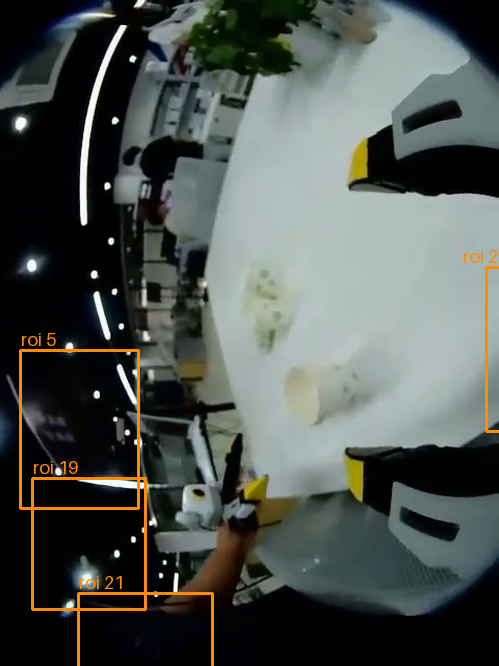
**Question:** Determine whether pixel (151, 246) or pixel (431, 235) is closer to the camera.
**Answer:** pixel (431, 235)

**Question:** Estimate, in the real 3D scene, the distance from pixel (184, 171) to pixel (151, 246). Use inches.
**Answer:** 184.7

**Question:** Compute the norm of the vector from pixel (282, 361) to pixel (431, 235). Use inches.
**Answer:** 14.5

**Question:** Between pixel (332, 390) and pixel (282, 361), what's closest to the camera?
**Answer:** pixel (332, 390)

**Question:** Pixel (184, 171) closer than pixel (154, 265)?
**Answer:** yes

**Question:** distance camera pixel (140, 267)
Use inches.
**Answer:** 195.3

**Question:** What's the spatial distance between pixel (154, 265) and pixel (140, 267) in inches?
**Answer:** 14.4

